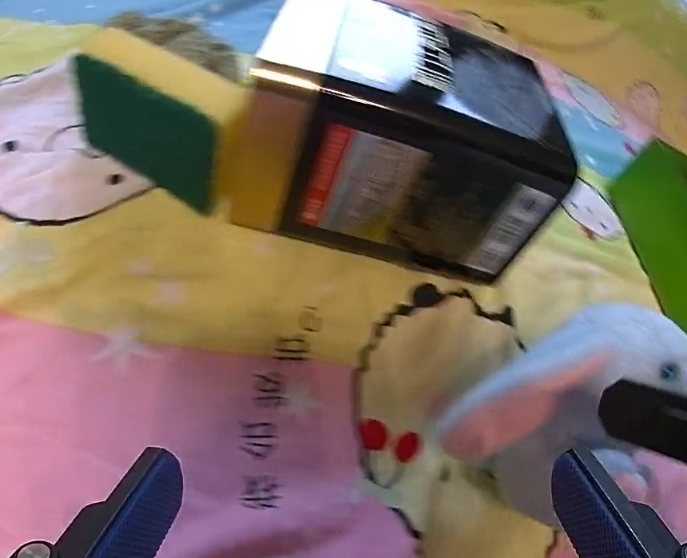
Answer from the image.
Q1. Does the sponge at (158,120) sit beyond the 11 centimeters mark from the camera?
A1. yes

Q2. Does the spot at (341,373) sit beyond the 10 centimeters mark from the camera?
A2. yes

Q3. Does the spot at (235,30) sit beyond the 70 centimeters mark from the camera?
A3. no

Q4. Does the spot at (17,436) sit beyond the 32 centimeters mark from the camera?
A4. no

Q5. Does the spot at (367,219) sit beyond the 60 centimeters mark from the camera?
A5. no

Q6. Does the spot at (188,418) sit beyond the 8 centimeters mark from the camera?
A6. yes

